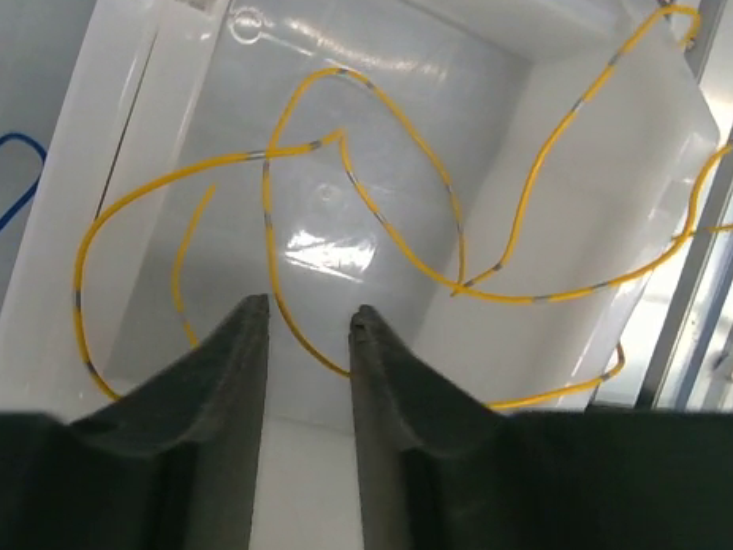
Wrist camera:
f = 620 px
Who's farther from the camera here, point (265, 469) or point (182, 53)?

Point (265, 469)

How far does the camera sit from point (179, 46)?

105 mm

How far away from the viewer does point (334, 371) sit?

217 mm

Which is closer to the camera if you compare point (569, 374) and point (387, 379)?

Point (387, 379)

